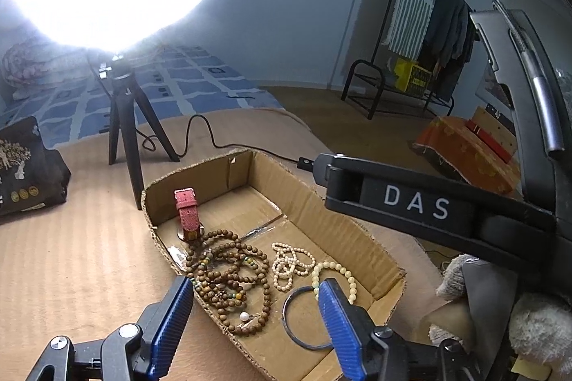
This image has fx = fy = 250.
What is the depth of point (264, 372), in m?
0.152
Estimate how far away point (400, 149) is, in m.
1.359
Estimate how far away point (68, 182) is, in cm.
32.9
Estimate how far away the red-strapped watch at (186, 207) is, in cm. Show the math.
Actual size ≈ 5.6 cm
Edge pixels: (183, 189), (193, 240)
Apparent size = sqrt((193 - 183)^2 + (240 - 189)^2) = 52 px
Distance = focal length * actual size / apparent size = 250 * 5.6 / 52 = 26.9 cm
